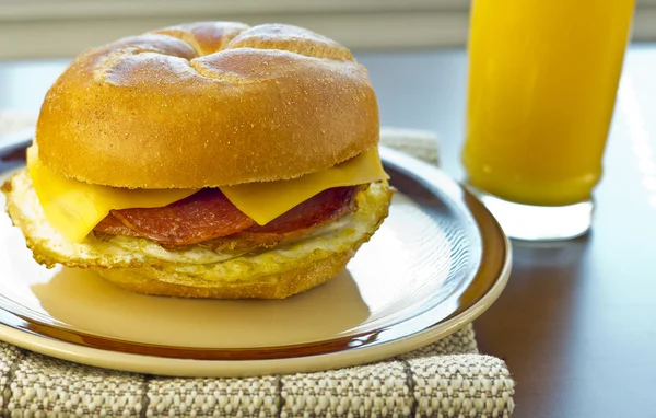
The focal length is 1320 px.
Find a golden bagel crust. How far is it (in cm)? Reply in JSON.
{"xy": [207, 107], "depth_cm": 40.1}
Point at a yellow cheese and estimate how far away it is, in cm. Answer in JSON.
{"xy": [247, 198], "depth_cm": 41.0}
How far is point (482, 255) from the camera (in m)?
0.444
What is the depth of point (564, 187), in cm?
50.9
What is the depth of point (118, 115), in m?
0.403
